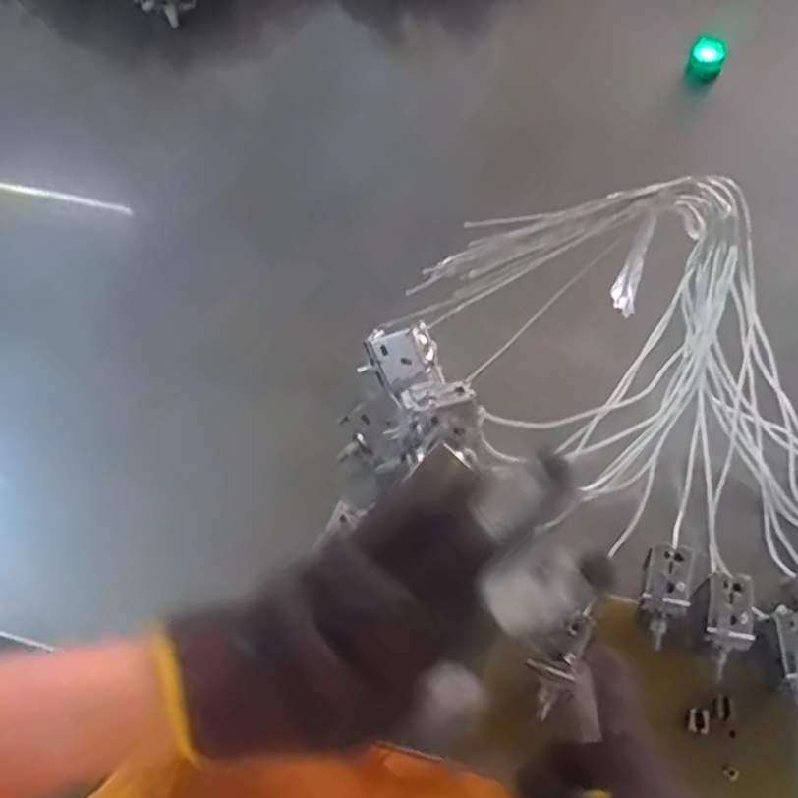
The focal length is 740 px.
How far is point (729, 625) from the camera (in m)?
0.374
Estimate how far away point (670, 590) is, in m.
0.380
